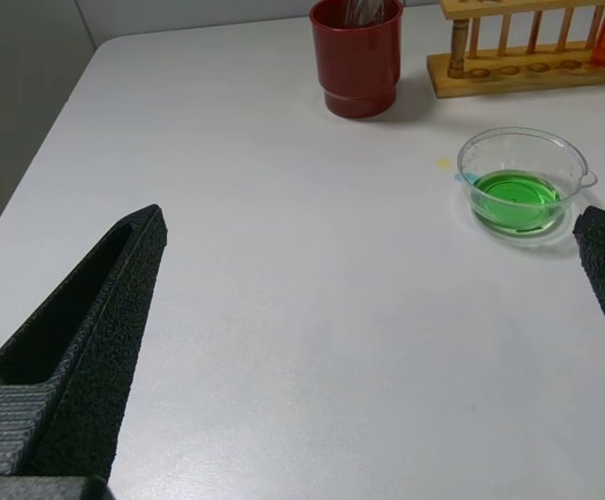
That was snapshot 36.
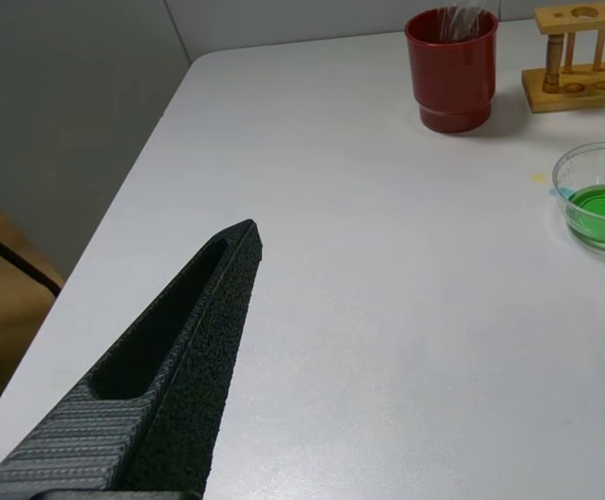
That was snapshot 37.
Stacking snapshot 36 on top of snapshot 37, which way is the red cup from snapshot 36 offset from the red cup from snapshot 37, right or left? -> left
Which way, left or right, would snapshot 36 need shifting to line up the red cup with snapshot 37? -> right
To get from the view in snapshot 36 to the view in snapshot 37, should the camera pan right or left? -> left
